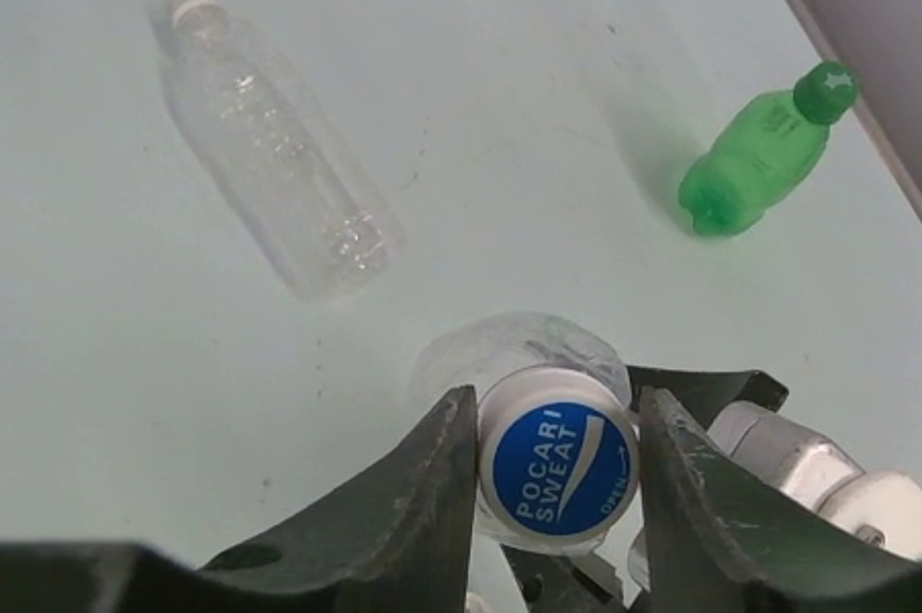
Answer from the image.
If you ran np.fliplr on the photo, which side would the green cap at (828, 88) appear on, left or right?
left
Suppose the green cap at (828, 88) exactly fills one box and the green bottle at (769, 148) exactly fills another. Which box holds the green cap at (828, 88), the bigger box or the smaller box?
the smaller box
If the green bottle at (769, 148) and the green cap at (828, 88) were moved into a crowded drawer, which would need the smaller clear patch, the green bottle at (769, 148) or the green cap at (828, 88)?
the green cap
